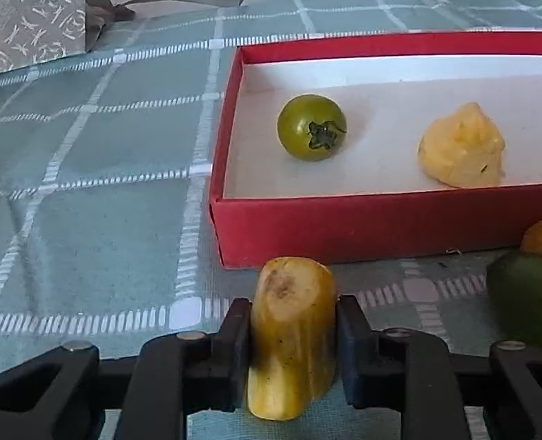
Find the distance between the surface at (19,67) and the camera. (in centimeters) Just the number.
42.8
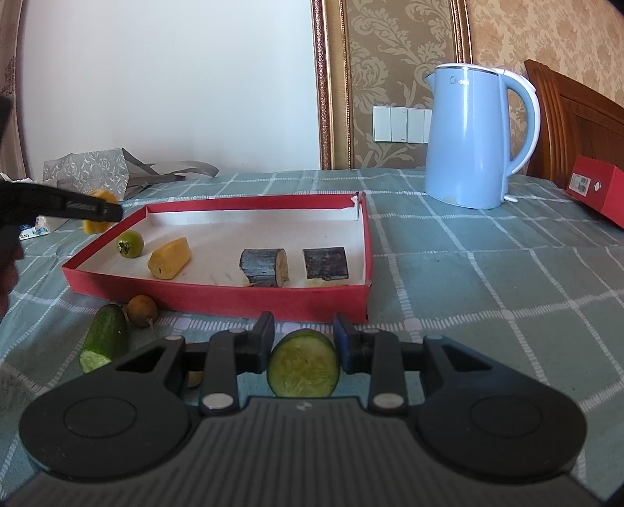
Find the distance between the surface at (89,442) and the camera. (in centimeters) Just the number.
3.4
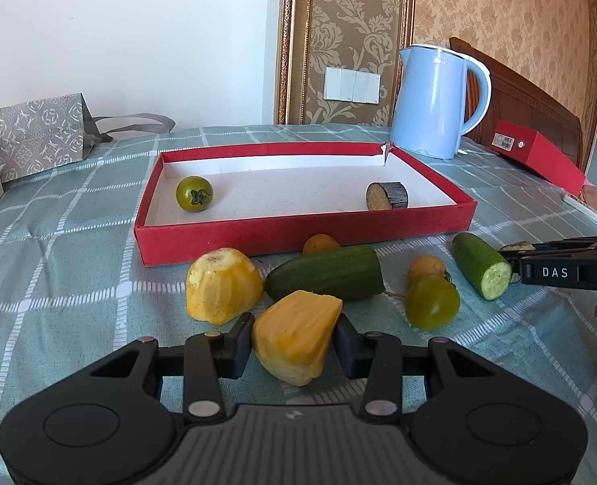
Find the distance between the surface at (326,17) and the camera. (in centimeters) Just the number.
60.3
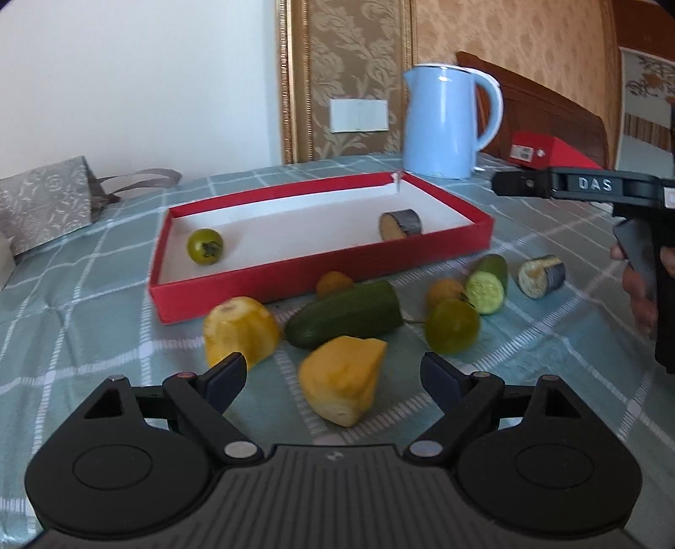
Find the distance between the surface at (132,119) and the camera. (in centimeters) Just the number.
56.6
